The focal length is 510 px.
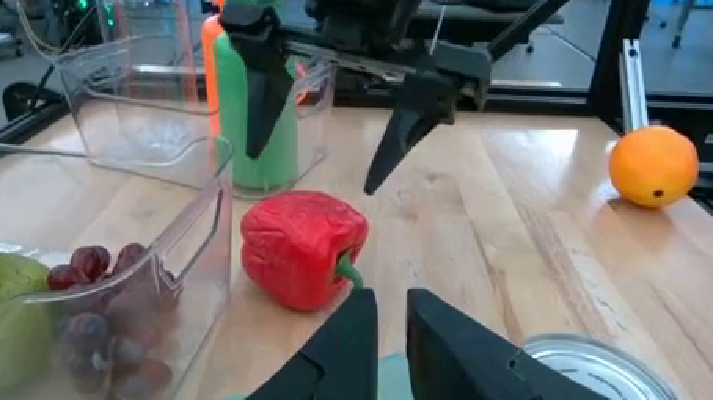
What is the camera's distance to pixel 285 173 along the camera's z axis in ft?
1.62

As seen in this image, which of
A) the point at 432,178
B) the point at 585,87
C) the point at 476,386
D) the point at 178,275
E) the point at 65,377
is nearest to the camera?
the point at 476,386

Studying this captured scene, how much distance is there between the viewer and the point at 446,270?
395 millimetres

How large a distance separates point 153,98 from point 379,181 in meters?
0.29

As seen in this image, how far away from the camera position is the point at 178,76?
0.50 metres

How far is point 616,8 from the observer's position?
2.210 feet

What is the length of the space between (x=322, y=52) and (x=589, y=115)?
1.756 feet

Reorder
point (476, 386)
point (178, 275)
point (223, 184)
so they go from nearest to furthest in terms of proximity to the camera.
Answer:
point (476, 386)
point (178, 275)
point (223, 184)

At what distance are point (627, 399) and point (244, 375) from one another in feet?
0.67

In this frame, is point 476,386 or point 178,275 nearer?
point 476,386

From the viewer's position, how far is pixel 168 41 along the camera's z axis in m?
0.48

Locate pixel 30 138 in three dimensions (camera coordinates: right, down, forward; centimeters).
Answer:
(-38.2, -7.2, 58.2)

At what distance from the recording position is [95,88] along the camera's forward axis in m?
0.49

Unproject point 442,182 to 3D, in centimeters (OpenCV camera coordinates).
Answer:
(8.8, -1.7, 52.9)

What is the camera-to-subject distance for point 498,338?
0.265ft

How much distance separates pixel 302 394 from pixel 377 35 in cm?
28.8

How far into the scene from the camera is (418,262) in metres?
0.40

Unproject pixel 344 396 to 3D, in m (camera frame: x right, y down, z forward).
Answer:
(-0.001, 0.024, 0.062)

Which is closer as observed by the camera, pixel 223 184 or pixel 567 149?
pixel 223 184

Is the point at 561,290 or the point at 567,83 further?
the point at 567,83

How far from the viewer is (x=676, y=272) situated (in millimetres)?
407

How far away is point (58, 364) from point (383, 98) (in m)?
0.58

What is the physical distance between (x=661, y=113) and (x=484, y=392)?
814 mm
